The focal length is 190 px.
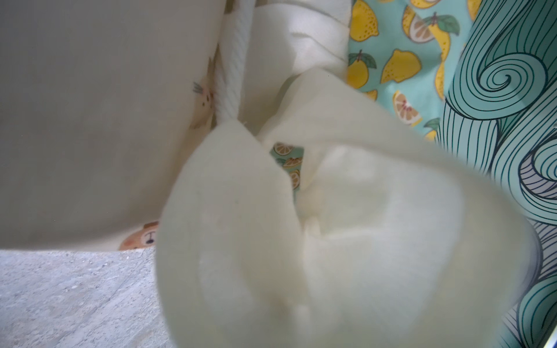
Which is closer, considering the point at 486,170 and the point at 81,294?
the point at 81,294

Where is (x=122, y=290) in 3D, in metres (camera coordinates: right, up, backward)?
(-0.130, -0.091, -0.164)

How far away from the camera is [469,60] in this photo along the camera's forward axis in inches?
18.99

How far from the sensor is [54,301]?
13.5 cm

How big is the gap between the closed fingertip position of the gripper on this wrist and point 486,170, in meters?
0.625

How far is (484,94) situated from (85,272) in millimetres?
762

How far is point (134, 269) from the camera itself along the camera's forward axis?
6.57 inches

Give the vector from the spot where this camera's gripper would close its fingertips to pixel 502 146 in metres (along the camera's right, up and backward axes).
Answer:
(0.522, 0.114, -0.352)

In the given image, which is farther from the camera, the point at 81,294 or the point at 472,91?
the point at 472,91

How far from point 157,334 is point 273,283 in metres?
0.203

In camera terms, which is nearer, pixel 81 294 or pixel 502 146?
pixel 81 294

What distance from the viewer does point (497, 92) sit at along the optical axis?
45.5cm

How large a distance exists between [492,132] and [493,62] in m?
0.155

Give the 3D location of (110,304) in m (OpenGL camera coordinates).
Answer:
(-0.137, -0.100, -0.161)

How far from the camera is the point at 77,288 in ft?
0.466

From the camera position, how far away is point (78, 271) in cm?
14.0

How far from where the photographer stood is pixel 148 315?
0.188 metres

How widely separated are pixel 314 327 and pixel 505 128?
25.55 inches

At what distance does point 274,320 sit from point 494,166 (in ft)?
2.110

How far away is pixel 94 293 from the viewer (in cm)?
15.1

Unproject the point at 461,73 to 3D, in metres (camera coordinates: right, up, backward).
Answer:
(0.471, 0.243, -0.489)

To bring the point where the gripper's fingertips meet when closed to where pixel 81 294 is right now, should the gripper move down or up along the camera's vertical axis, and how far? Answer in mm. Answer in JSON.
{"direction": "down", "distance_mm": 33}

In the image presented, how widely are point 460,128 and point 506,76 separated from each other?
0.128 meters

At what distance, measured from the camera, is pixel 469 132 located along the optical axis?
48.1 centimetres
